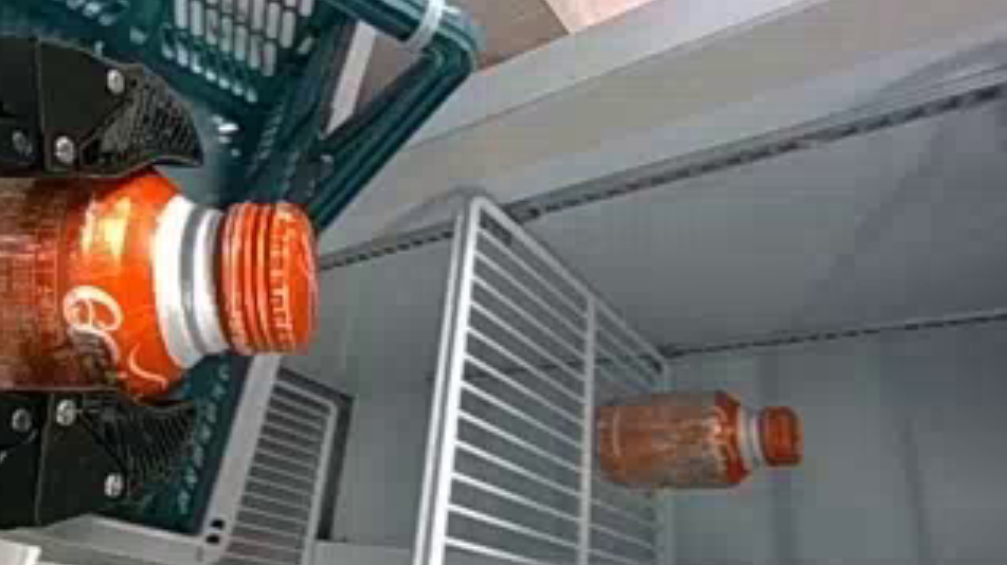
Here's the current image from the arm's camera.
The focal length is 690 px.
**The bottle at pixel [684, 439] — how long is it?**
5.0 inches

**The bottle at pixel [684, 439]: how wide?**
2.4 inches

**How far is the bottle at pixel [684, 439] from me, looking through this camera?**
17.9 inches

